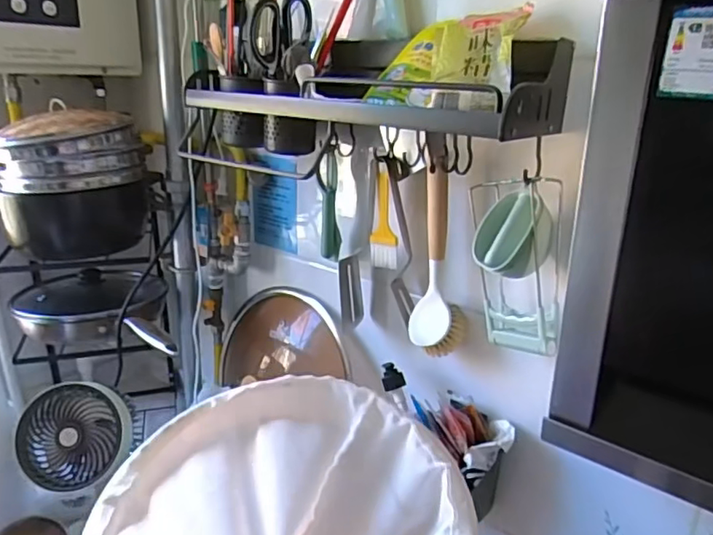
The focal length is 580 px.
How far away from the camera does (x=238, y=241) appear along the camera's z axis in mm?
953

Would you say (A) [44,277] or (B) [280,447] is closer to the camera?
(B) [280,447]

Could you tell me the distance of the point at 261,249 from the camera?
3.285 ft

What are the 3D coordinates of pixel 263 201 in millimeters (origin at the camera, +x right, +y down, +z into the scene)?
(-153, -108, 965)

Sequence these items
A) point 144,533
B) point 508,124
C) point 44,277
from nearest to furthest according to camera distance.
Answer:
point 144,533 → point 508,124 → point 44,277

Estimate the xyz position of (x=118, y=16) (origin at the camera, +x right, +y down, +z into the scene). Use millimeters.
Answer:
(-401, -423, 1003)

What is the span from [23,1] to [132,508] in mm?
863

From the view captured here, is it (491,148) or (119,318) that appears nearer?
(491,148)

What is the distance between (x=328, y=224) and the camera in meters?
0.815

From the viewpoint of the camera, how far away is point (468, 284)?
732 millimetres

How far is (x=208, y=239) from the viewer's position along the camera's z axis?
99.7cm

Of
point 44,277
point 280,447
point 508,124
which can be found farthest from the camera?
point 44,277

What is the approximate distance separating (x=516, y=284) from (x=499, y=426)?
0.194m

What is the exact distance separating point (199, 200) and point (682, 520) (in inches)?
32.10

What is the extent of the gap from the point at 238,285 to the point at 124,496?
773 mm

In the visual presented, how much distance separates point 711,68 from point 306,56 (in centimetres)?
44.6

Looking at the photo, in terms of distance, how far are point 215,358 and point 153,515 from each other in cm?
77.5

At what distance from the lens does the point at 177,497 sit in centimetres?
33.7

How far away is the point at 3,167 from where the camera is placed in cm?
86.6

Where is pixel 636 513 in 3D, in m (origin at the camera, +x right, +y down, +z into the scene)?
(0.323, 0.284, 0.663)

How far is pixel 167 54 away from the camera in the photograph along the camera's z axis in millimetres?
918

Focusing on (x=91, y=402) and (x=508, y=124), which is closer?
(x=508, y=124)

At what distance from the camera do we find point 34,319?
0.946 meters
